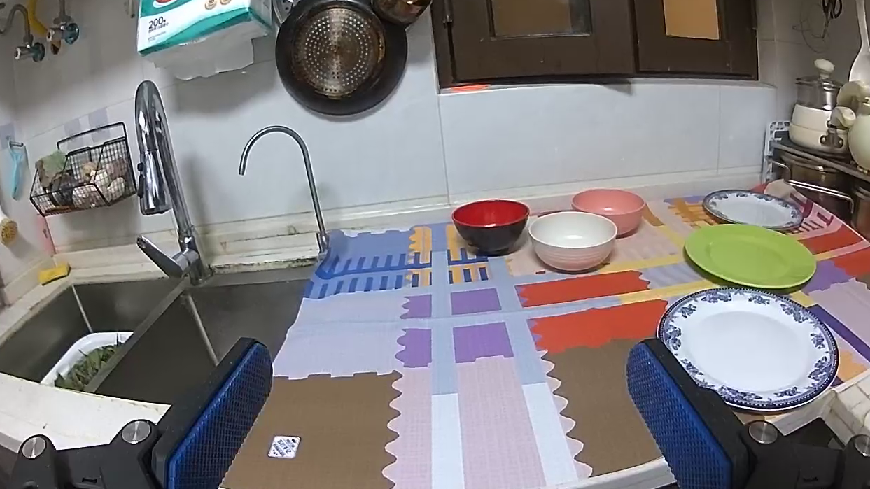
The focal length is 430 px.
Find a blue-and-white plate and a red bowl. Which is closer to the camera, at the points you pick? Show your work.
Blue-and-white plate: pixel (735, 206), depth ≈ 71.5 cm
Red bowl: pixel (490, 227), depth ≈ 59.9 cm
Compare the depths: 59.9 < 71.5
Closer to the camera: red bowl
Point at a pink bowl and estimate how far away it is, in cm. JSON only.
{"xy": [630, 208], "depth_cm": 68.5}
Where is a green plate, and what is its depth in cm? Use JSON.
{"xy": [735, 252], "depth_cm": 54.3}
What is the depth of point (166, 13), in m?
0.515
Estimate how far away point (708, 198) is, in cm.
74.5
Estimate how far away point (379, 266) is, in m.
0.657
